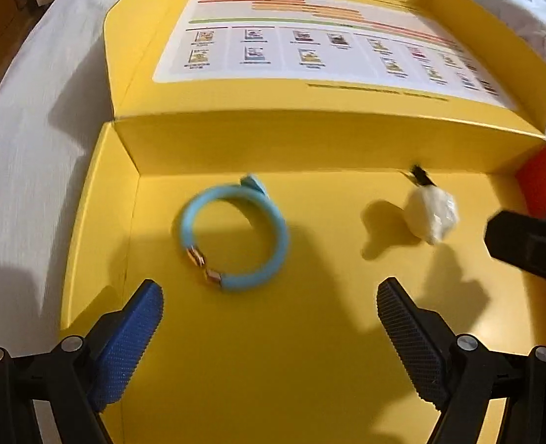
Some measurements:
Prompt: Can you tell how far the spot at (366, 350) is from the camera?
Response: about 15.0 cm

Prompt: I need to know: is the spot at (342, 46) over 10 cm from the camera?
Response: yep

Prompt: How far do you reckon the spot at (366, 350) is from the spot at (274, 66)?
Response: about 17.3 cm

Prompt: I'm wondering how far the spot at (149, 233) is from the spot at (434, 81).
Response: about 21.7 cm

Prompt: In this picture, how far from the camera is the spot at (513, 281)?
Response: about 17.0 cm

